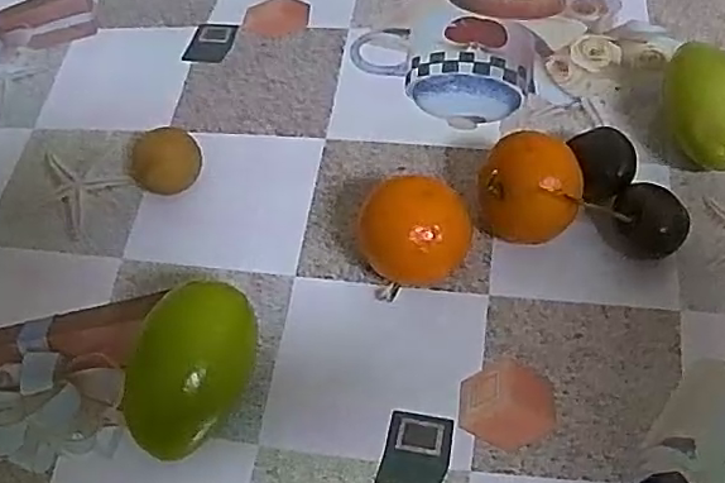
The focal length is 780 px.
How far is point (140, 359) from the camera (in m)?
0.23
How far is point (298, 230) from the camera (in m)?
0.28
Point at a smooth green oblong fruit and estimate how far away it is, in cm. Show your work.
Position in the image: (198, 342)
Edge pixels: (154, 457), (224, 282)
Size in the image = sqrt((224 - 154)^2 + (457 - 282)^2) = 188 px
True size: about 5.7 cm
Depth = focal length * true size / size in the image = 780 * 5.7 / 188 = 23.6 cm
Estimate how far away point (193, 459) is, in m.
0.24
